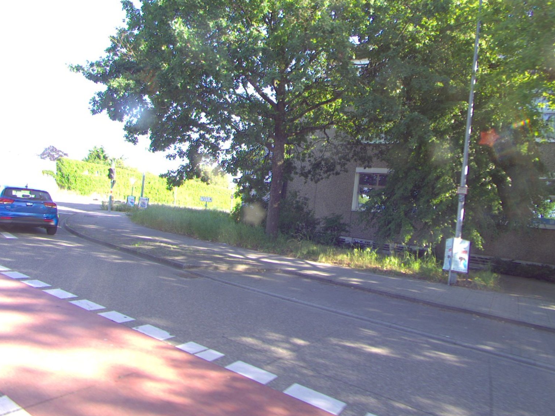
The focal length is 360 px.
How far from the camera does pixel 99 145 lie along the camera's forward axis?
7520 cm

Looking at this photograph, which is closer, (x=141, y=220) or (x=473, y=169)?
(x=473, y=169)

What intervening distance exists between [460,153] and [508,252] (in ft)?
27.1

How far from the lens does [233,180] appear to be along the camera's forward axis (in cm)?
1891

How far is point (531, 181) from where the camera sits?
12039 millimetres

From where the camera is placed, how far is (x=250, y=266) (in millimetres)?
9360

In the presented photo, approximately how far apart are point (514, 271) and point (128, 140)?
656 inches

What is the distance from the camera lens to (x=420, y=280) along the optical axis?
9696 mm

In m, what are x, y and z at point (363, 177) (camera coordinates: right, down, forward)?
(5.35, -1.84, 22.22)

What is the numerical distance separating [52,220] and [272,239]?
7.09 meters

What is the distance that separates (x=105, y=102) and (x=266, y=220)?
25.8 feet

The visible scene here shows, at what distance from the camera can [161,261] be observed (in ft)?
30.3

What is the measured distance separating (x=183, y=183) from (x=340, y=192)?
9153mm

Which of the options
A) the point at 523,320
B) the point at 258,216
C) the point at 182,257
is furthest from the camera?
the point at 258,216

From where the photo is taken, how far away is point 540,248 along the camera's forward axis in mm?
15561

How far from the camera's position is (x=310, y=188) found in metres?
22.3

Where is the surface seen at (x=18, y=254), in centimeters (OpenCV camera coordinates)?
(-567, 99, 820)

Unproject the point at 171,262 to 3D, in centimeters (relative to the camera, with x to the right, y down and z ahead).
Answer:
(-262, 130, 905)

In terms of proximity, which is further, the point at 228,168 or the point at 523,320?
the point at 228,168

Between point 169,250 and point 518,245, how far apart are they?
15.2 metres

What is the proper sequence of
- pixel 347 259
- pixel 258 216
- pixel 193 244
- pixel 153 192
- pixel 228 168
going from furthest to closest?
pixel 153 192 > pixel 228 168 > pixel 258 216 > pixel 193 244 > pixel 347 259

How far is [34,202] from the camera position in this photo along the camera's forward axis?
11.1 meters

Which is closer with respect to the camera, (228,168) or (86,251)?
(86,251)
